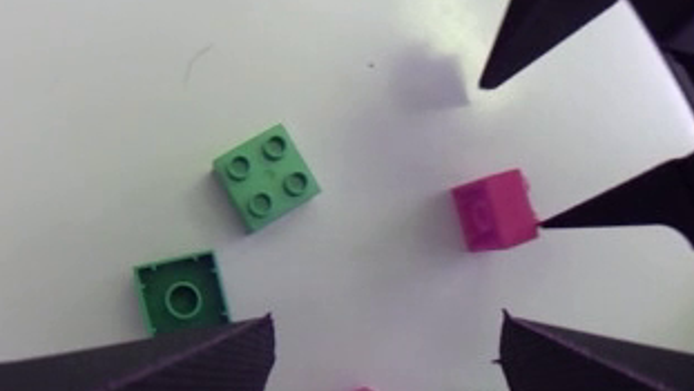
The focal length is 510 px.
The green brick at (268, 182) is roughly 3.1 centimeters across.
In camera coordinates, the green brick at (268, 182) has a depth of 18.7 centimeters.
